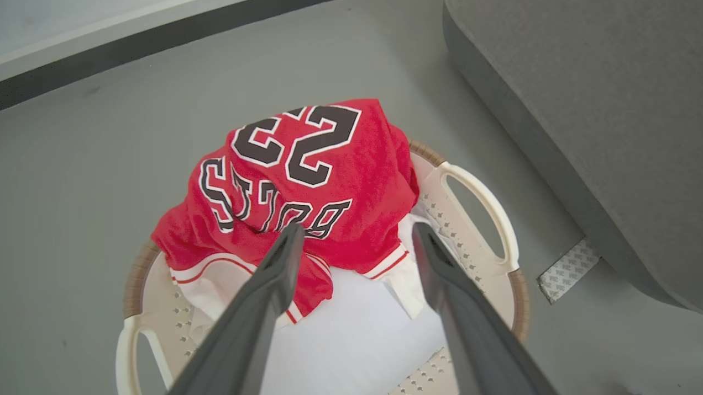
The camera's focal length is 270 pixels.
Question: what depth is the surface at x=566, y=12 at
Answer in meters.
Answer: 0.270 meters.

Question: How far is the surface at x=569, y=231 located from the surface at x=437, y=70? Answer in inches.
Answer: It's about 14.1 inches.

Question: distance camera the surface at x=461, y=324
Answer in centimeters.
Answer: The camera is 6.7 centimeters from the surface at x=461, y=324.

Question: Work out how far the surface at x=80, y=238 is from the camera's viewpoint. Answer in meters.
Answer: 0.343 meters, roughly.

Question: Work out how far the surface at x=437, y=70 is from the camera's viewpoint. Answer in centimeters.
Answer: The camera is 50.5 centimeters from the surface at x=437, y=70.

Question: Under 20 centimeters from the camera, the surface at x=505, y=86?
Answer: no

